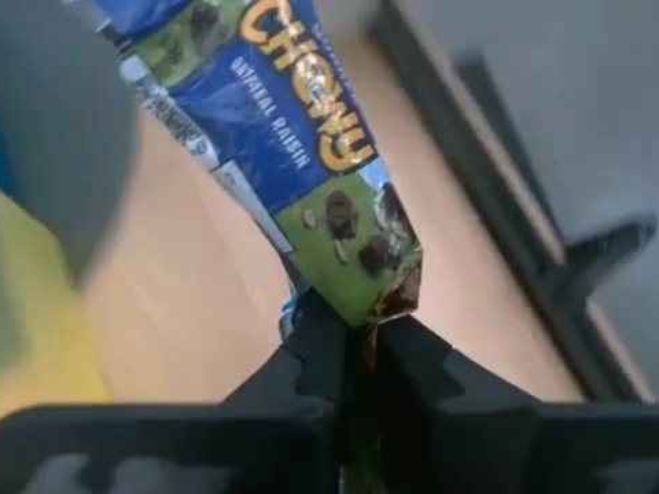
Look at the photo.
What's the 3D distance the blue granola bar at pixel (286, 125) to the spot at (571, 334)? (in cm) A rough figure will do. about 24 cm
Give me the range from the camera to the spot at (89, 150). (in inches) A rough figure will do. about 11 in
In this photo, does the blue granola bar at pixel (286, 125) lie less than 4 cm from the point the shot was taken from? no
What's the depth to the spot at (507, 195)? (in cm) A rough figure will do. about 27 cm
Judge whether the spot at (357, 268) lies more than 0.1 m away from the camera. no
